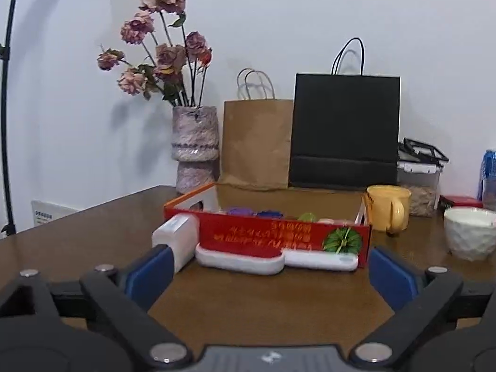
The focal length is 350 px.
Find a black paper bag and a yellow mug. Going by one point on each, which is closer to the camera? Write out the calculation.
Black paper bag: at (343, 131), depth ≈ 80.9 cm
Yellow mug: at (389, 213), depth ≈ 66.3 cm
Compare the depths: 66.3 < 80.9
Closer to the camera: yellow mug
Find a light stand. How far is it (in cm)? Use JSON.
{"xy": [5, 63], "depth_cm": 82.8}
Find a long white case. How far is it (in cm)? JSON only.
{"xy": [321, 257], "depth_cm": 49.3}
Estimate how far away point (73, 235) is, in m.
0.58
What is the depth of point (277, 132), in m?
0.90
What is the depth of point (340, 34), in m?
0.89
